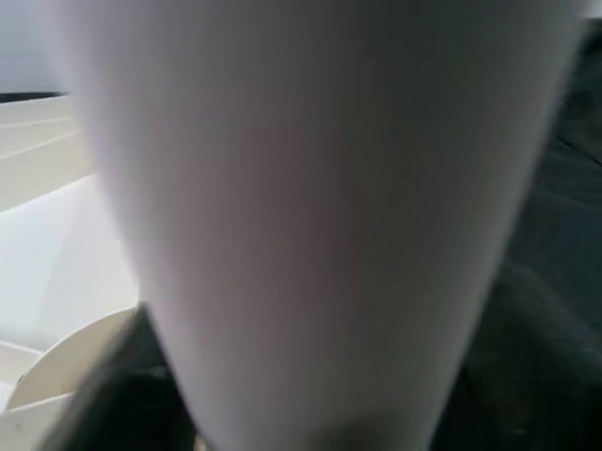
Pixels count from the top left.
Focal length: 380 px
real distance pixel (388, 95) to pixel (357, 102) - 0.4 centimetres
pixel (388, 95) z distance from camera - 4.5 centimetres
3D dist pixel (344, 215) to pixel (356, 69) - 1.8 centimetres
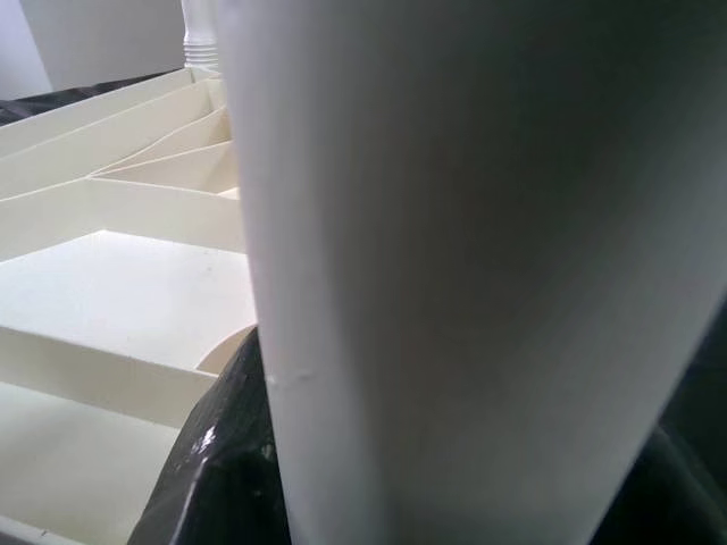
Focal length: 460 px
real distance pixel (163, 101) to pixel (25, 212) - 17.8 centimetres
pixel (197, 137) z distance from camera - 32.3 centimetres
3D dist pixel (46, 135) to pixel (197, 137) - 10.4 centimetres
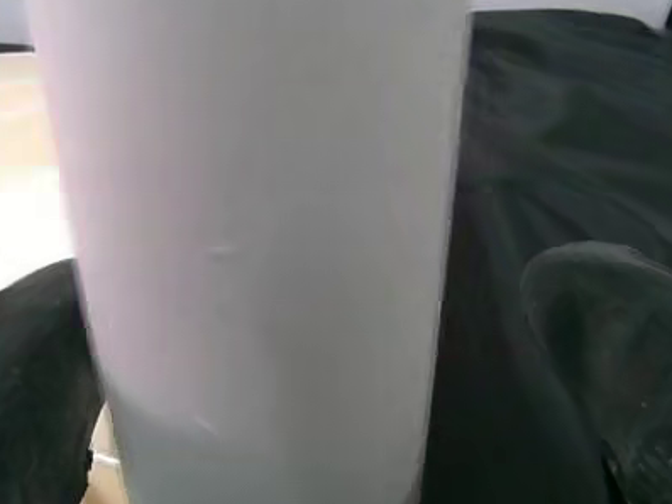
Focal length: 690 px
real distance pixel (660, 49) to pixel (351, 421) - 42.6 centimetres
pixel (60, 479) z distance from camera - 6.6 centimetres
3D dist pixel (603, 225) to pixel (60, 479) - 23.3 centimetres
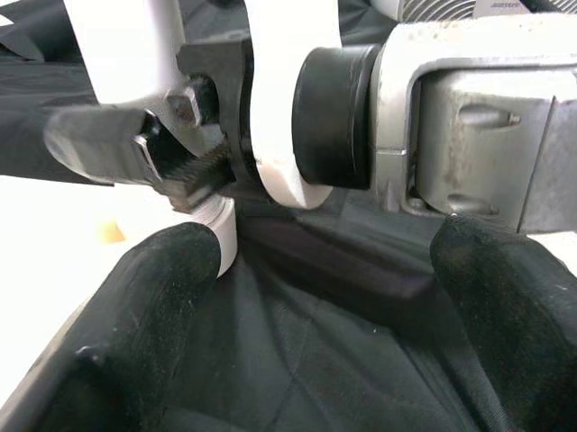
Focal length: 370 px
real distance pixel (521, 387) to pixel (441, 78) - 6.2 centimetres
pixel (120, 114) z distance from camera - 10.0 centimetres
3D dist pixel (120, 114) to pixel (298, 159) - 5.0 centimetres
